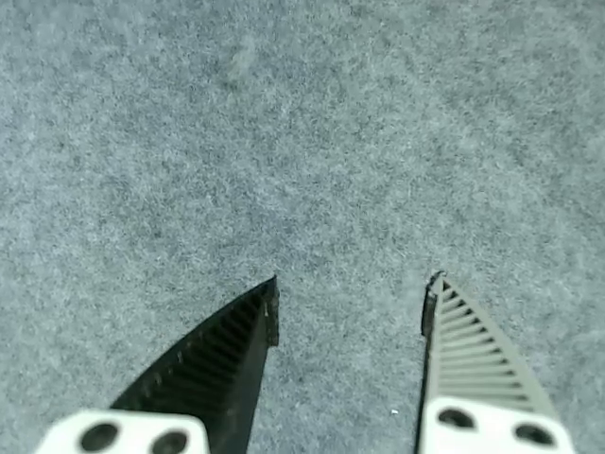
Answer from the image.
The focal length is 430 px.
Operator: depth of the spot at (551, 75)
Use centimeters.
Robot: It's 17.8 centimeters away.
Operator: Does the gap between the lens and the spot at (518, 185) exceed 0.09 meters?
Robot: Yes.
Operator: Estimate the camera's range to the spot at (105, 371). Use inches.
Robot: I'd say 8.0 inches.
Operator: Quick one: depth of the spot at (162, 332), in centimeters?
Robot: Approximately 19.9 centimeters.
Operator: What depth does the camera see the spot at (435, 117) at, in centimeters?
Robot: It's about 18.3 centimeters away.
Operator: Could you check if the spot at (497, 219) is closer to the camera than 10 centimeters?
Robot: No.
